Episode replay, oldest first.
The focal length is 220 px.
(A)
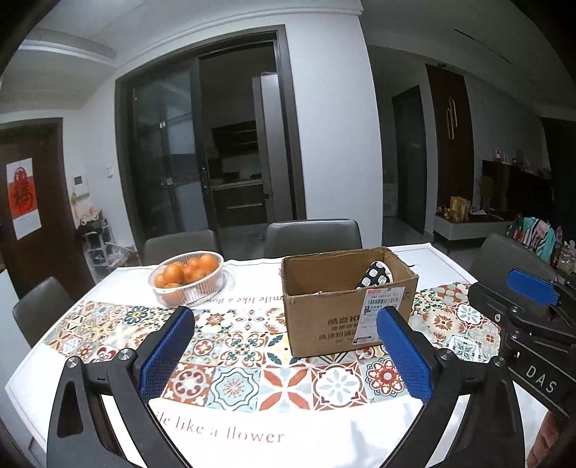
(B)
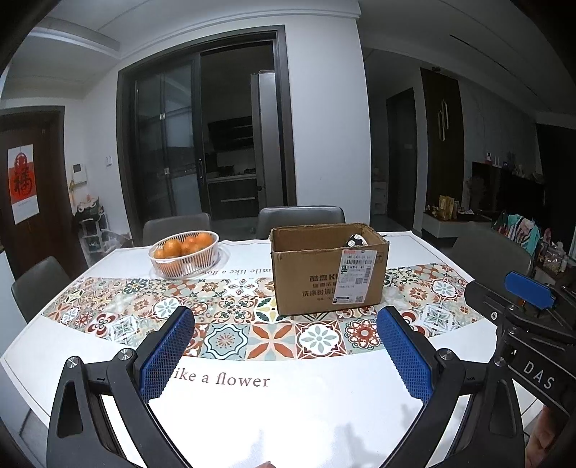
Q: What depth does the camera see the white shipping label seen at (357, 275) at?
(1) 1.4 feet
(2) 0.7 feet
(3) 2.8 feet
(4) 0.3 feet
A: (1) 1.4 feet
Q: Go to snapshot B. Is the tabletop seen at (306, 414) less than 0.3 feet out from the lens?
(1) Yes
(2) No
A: (2) No
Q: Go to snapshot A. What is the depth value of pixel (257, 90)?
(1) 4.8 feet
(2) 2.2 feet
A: (1) 4.8 feet
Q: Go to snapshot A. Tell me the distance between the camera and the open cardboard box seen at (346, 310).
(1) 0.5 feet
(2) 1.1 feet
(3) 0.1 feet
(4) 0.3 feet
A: (2) 1.1 feet
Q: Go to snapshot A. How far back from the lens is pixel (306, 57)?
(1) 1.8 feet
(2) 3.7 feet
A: (2) 3.7 feet
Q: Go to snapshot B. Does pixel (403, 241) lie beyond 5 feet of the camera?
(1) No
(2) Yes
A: (1) No
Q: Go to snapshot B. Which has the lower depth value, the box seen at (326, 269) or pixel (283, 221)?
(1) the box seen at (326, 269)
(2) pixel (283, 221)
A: (1) the box seen at (326, 269)
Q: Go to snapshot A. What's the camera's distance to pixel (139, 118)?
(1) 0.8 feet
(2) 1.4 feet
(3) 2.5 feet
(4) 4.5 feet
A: (4) 4.5 feet
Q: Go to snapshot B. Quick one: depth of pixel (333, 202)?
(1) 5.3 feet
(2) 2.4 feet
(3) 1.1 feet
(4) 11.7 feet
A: (1) 5.3 feet
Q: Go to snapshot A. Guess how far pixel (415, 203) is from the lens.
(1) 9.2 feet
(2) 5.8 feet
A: (1) 9.2 feet
